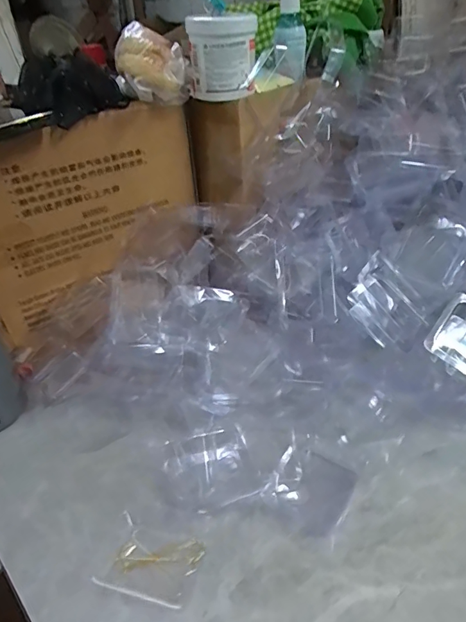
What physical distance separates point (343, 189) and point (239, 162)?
0.418ft

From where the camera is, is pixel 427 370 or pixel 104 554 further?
pixel 427 370

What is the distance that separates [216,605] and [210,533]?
0.178 feet

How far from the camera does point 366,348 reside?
0.47 metres

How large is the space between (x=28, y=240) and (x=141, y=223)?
0.14m

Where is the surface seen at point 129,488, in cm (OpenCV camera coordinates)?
(-9.5, 16.5, 40.0)

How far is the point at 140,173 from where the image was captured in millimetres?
531

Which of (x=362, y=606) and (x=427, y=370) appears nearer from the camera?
(x=362, y=606)

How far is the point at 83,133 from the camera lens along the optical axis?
0.47m

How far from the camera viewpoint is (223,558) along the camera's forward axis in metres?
0.34

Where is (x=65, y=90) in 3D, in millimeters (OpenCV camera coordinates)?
(-170, -223, 439)

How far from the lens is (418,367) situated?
0.46m

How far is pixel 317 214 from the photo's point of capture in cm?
54.3

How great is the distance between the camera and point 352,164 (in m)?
0.50

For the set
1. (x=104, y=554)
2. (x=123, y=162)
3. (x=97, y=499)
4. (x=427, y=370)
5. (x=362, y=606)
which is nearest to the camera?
(x=362, y=606)

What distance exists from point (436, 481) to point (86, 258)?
0.45m

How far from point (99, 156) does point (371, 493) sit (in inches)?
17.57

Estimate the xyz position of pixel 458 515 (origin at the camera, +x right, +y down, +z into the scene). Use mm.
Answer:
(189, 171, 362)

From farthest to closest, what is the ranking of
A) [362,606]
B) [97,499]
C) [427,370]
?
[427,370], [97,499], [362,606]

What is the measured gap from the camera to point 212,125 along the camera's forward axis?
0.53 metres

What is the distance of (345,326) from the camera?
470mm

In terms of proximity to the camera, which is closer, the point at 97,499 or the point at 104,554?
the point at 104,554

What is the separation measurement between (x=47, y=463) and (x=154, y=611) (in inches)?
7.12
